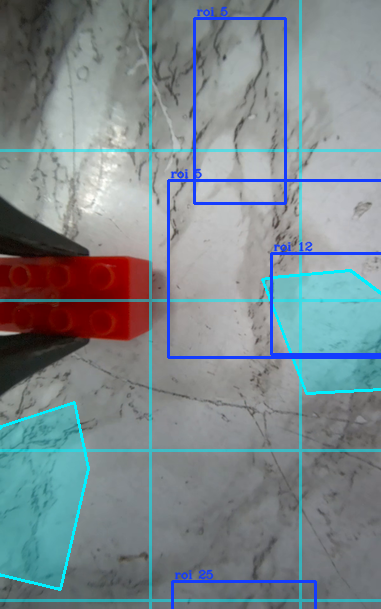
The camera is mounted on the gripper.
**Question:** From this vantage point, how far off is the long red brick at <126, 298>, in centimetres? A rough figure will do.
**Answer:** I'd estimate 8 cm.

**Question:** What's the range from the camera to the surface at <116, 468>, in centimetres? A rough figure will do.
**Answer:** 12 cm from the camera.

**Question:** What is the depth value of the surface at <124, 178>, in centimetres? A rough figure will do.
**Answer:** About 10 cm from the camera.

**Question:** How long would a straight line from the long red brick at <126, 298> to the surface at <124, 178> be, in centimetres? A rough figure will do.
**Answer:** That's roughly 6 cm.

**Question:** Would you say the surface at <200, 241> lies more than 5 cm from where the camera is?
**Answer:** Yes

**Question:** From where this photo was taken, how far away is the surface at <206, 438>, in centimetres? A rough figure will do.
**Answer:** It's about 11 cm away.

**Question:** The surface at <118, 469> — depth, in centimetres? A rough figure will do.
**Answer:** It's about 12 cm away.

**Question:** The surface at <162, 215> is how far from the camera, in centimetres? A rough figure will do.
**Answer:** It's about 10 cm away.

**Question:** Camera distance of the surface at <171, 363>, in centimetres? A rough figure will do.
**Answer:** 10 cm, roughly.

